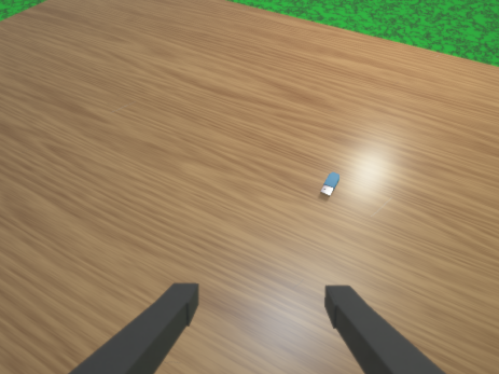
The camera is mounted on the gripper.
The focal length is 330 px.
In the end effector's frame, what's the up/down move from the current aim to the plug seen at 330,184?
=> Up: 2.3 cm
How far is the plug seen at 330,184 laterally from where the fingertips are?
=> Right: 8.0 cm
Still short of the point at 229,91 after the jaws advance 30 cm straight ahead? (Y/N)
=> Y
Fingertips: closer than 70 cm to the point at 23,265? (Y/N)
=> Y
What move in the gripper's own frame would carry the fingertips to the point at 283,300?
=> Right: 2.0 cm, down: 7.9 cm, forward: 16.6 cm
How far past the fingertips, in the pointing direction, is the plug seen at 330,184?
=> Approx. 26.1 cm
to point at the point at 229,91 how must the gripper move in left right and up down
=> Left: 5.4 cm, up: 15.9 cm
